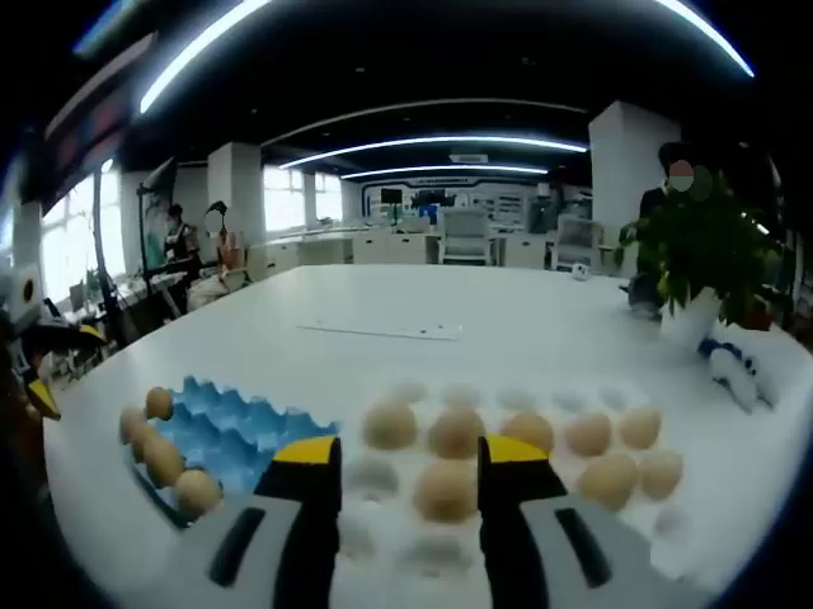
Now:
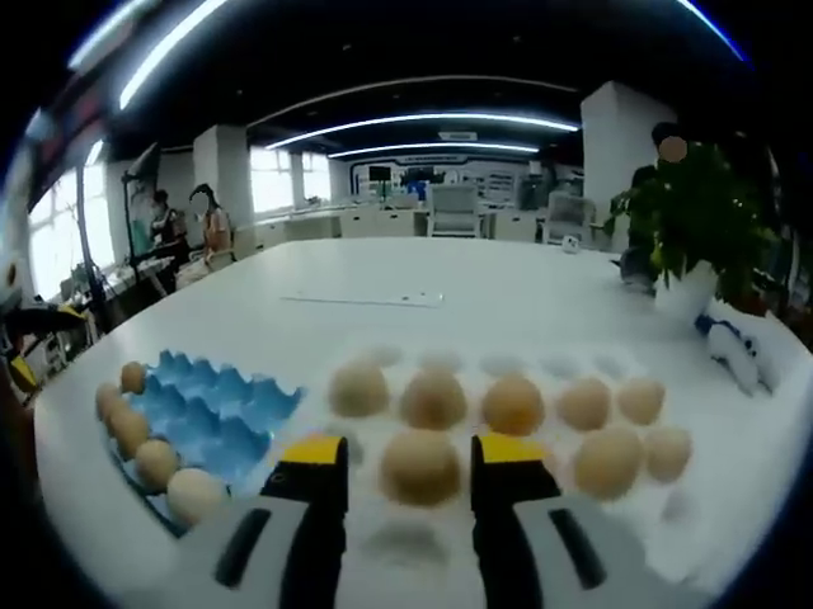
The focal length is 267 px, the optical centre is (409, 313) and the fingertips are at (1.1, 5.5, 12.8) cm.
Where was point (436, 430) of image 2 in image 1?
[460, 459]
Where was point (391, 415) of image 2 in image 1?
[420, 447]
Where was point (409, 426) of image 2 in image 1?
[437, 457]
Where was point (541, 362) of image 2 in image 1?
[552, 395]
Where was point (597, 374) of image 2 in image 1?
[602, 408]
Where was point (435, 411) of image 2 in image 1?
[459, 443]
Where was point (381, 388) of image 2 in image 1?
[410, 423]
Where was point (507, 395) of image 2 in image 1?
[521, 427]
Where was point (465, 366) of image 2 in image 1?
[484, 400]
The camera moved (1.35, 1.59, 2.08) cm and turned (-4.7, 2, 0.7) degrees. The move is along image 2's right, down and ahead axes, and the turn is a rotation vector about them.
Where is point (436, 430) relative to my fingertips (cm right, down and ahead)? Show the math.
Same point in image 1: (460, 459)
Lens distortion: too large to triangulate
Depth ≈ 14.7 cm
Right of the camera ≈ 1.6 cm
Down from the camera ≈ 7.0 cm
Offset = (right, down, depth) - fingertips = (1.6, 7.0, 14.7) - (1.1, 5.5, 12.8) = (0.5, 1.5, 1.9) cm
Would closing now pinch that exact spot? no
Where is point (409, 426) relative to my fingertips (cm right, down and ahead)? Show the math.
Same point in image 1: (437, 457)
Lens distortion: too large to triangulate
Depth ≈ 15.1 cm
Right of the camera ≈ 0.0 cm
Down from the camera ≈ 6.9 cm
Offset = (right, down, depth) - fingertips = (0.0, 6.9, 15.1) - (1.1, 5.5, 12.8) = (-1.1, 1.4, 2.3) cm
Would closing now pinch that exact spot? no
